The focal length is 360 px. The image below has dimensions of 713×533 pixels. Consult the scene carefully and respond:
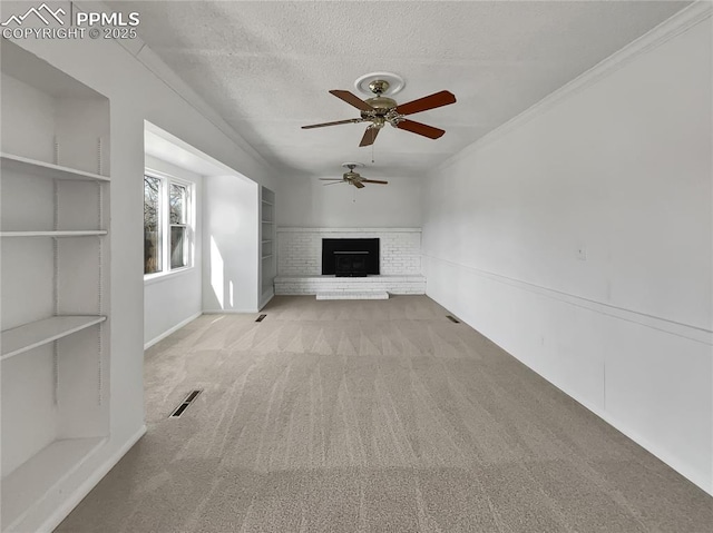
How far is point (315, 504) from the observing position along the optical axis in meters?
1.78

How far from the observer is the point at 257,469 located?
2043 mm

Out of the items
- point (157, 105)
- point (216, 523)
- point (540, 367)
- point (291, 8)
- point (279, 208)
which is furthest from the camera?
point (279, 208)

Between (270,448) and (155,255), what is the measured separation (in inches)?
139

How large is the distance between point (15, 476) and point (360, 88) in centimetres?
332

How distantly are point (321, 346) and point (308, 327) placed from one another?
895mm

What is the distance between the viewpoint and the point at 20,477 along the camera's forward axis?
5.72ft

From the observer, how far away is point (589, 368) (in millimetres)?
2781

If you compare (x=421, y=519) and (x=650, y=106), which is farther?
(x=650, y=106)

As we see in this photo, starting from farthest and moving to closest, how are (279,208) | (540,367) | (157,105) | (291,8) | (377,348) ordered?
(279,208)
(377,348)
(540,367)
(157,105)
(291,8)

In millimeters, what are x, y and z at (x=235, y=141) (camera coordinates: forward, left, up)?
(4625, 1569, 1619)

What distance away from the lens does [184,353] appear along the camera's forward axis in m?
3.98

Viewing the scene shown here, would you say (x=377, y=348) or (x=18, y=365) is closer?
(x=18, y=365)

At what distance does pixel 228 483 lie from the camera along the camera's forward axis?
193 cm

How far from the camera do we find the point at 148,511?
174 cm

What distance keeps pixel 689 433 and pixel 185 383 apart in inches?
142

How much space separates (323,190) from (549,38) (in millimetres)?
6212

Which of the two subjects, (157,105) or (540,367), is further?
(540,367)

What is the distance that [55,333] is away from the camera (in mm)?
1712

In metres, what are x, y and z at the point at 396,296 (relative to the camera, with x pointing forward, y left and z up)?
(7.73, -0.86, -0.65)

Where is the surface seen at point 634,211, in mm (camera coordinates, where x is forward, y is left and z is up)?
(2373, -1851, 364)

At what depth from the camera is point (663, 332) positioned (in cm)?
217

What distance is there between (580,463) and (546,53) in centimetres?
265
